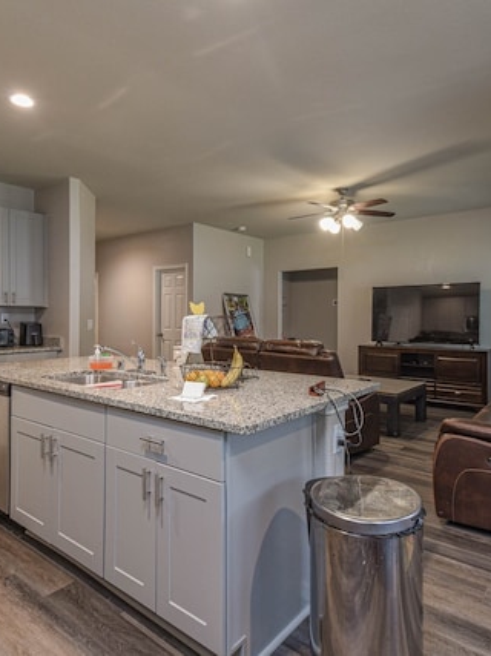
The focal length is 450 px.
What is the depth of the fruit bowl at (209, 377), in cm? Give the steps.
Edge pixels: (183, 376), (240, 379)
Real span: about 27.9 cm
Span in pixels = sqrt((240 - 183)^2 + (379 - 376)^2) = 57 px
Distance from the camera = focal length * real span / span in pixels = 450 * 27.9 / 57 = 220.3 cm
